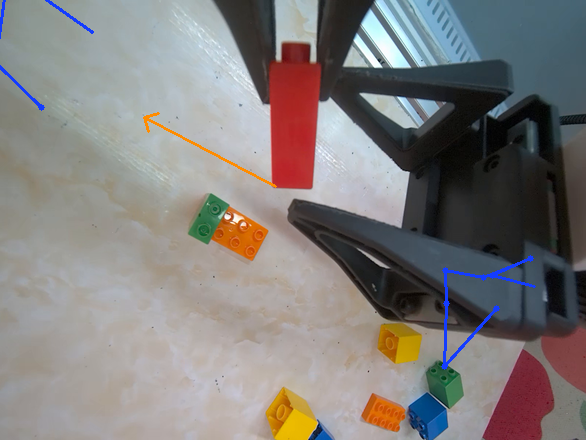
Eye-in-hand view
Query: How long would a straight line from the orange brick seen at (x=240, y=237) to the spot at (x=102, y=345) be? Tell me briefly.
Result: 13.8 cm or so.
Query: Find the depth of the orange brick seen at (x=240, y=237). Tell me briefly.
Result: Around 22.6 cm.
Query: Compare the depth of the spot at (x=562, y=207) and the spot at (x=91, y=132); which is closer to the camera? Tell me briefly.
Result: The spot at (x=562, y=207) sits closer.
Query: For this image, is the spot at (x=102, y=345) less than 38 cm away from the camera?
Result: Yes
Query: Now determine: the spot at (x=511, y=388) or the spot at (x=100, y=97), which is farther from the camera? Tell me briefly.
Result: I'd go with the spot at (x=511, y=388).
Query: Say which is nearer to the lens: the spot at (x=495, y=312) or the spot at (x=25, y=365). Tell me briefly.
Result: That's the spot at (x=495, y=312).
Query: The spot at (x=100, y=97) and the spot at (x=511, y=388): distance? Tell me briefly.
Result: approx 75.0 cm
